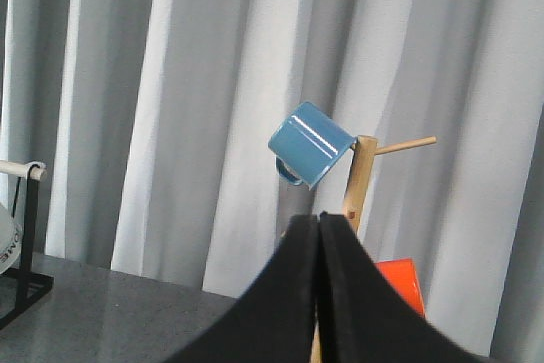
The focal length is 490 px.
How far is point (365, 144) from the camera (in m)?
0.497
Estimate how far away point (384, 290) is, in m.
0.080
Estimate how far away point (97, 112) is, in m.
0.691
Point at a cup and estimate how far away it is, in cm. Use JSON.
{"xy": [307, 143], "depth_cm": 48.9}
